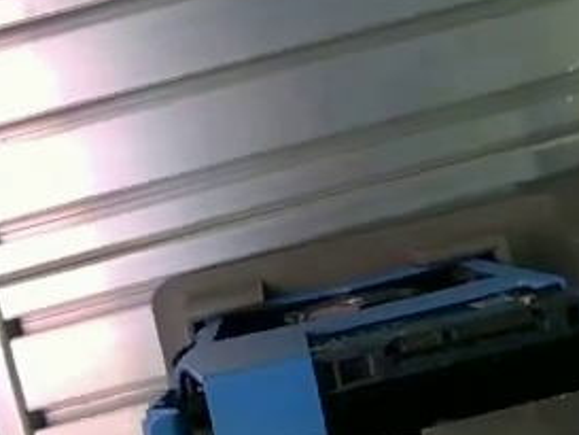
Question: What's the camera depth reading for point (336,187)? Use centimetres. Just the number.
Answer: 35.6

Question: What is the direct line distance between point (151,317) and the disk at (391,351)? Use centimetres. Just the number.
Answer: 17.4

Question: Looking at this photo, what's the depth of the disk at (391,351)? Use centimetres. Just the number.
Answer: 20.2

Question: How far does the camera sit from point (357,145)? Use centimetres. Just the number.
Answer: 35.6

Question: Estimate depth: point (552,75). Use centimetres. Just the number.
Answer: 35.6

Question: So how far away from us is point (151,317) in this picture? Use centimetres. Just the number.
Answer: 35.5

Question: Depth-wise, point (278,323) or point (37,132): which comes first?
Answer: point (278,323)

